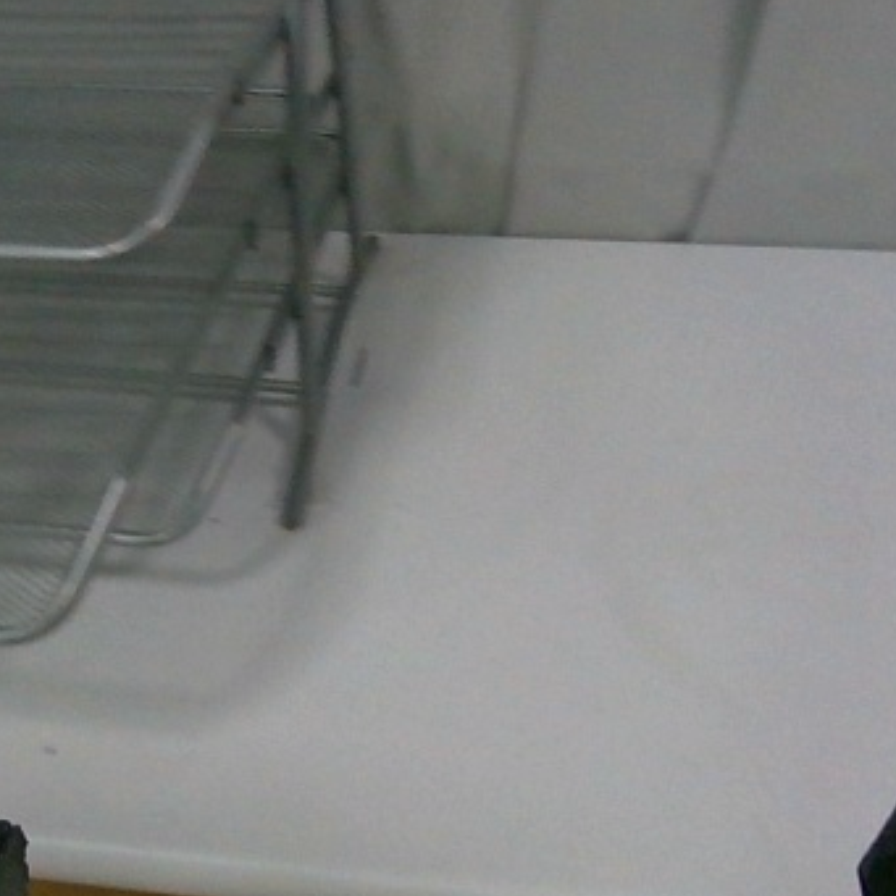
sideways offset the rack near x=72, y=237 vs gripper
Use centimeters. 9.6 centimeters to the left to line up with the rack.
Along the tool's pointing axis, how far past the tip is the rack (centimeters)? About 29.3 centimeters.
